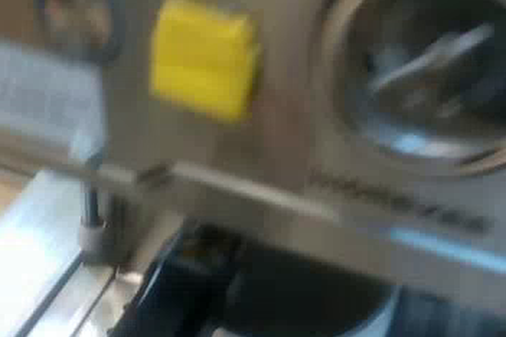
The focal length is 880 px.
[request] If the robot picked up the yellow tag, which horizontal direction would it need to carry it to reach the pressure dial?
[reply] right
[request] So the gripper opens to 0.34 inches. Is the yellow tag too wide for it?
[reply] Yes.
